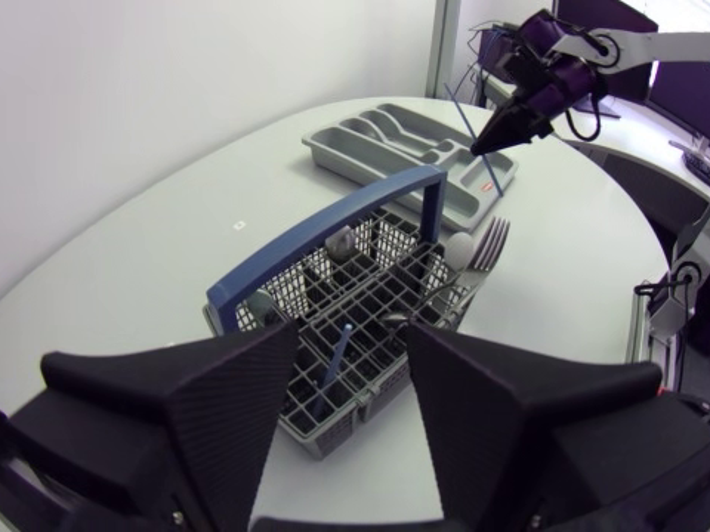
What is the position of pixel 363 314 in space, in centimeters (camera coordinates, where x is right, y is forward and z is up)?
(0.7, 27.7, -4.0)

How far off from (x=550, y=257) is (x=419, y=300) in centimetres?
33.7

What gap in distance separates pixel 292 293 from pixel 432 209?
146 mm

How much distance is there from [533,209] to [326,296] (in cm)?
48.2

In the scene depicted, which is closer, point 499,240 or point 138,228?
point 499,240

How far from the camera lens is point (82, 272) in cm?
43.6

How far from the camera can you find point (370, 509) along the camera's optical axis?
0.26m

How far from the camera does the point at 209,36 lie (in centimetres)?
53.0

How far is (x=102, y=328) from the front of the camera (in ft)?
1.23

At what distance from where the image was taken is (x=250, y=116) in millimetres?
736

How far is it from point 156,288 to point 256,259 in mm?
340

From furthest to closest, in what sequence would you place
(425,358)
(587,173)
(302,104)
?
(302,104) → (587,173) → (425,358)

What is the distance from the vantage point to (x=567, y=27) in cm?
27.4

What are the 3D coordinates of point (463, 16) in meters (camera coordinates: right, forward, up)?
(0.525, 1.217, 1.183)

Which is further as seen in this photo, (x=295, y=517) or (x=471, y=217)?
(x=471, y=217)

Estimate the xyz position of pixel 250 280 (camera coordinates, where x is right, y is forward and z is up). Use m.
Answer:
(-0.057, 0.177, -0.008)

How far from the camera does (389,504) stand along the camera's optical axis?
0.867 feet

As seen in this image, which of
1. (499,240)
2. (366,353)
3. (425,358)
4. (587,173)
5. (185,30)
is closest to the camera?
(425,358)

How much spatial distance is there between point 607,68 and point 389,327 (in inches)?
15.67

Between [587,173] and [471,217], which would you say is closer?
[471,217]

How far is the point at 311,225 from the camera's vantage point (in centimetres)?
19.9

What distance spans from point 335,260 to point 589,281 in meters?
0.43

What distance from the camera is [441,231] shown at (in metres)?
0.52
